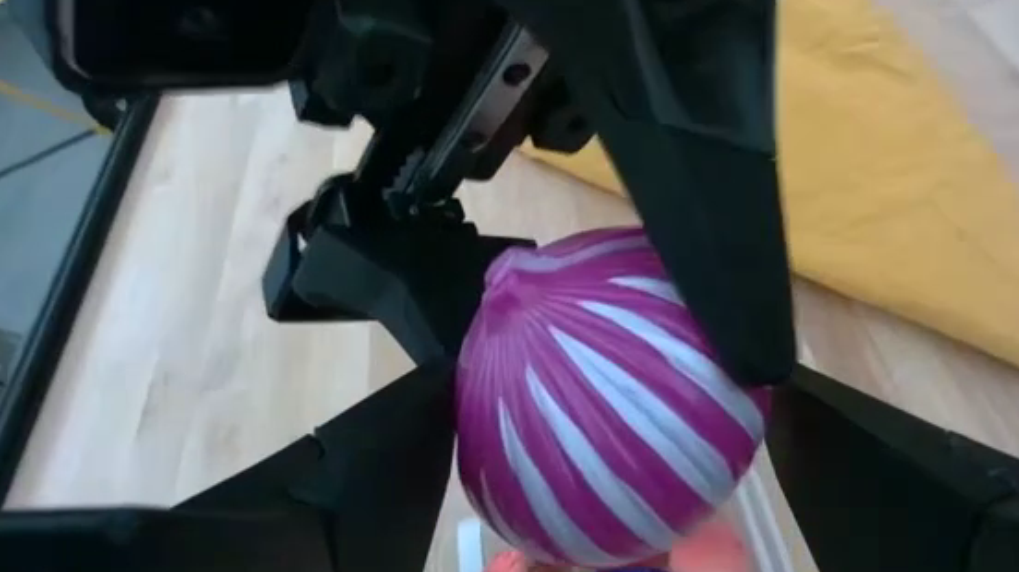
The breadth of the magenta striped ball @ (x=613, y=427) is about 4.2 centimeters.
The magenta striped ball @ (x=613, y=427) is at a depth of 7.7 centimeters.
